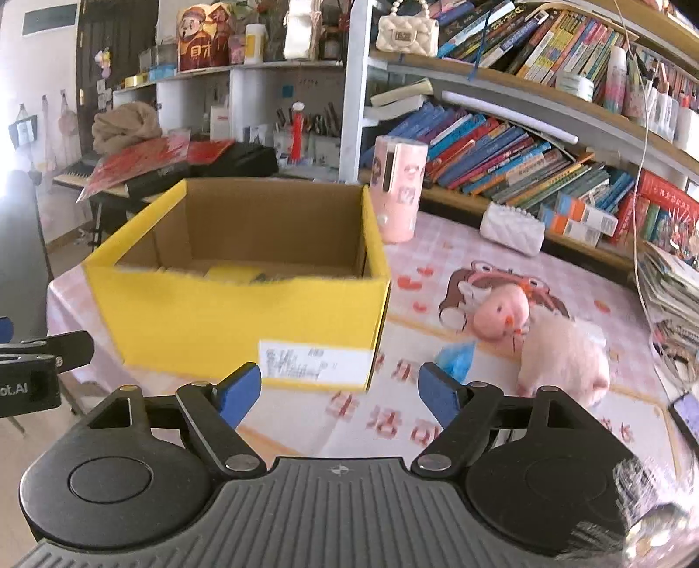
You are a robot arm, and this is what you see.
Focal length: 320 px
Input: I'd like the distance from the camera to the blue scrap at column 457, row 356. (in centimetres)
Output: Roughly 27.3 centimetres.
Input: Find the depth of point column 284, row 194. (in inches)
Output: Estimated at 14.9 inches.
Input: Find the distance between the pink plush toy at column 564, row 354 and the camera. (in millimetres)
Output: That's 236 millimetres.
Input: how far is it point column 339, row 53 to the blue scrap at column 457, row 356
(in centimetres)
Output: About 73.1 centimetres apart.
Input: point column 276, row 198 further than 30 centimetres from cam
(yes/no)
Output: yes
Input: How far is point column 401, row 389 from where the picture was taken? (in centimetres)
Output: 27.8 centimetres.
